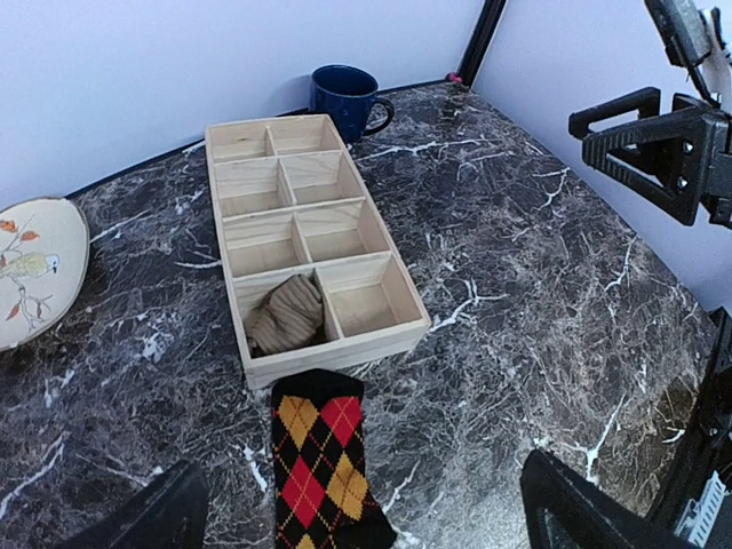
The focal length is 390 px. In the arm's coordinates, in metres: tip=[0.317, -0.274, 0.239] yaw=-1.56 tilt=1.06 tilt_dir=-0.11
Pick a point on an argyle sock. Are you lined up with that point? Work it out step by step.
Argyle sock: at (328, 509)
Spot straight below the gripper: (306, 509)
Error right in the picture ≈ 0.018 m
Error up in the picture ≈ 0.001 m
Picture right, in the arm's axes = (cos(yaw), sin(yaw)) = (cos(-1.56), sin(-1.56)) = (0.011, -1.000)
Picture up, in the arm's axes = (-sin(yaw), cos(yaw)) = (1.000, 0.011)
Move = error right × picture right + error up × picture up = 0.018 × (0.011, -1.000) + 0.001 × (1.000, 0.011) = (0.001, -0.018) m
Target = tip + move = (0.317, -0.274) + (0.001, -0.018) = (0.318, -0.292) m
Distance to move = √(0.001² + (-0.018)²) = 0.018 m
Lined up (within 0.02 m)? 0.018 < 0.02, so yes
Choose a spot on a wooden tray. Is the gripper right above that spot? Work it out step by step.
Wooden tray: at (295, 212)
Spot straight below the gripper: (306, 509)
Error right in the picture ≈ -0.028 m
Error up in the picture ≈ 0.267 m
Picture right, in the arm's axes = (cos(yaw), sin(yaw)) = (cos(-1.56), sin(-1.56)) = (0.011, -1.000)
Picture up, in the arm's axes = (-sin(yaw), cos(yaw)) = (1.000, 0.011)
Move = error right × picture right + error up × picture up = -0.028 × (0.011, -1.000) + 0.267 × (1.000, 0.011) = (0.267, 0.031) m
Target = tip + move = (0.317, -0.274) + (0.267, 0.031) = (0.584, -0.243) m
Distance to move = √(0.267² + 0.031²) = 0.269 m
Lined up (within 0.02 m)? 0.269 ≥ 0.02, so no
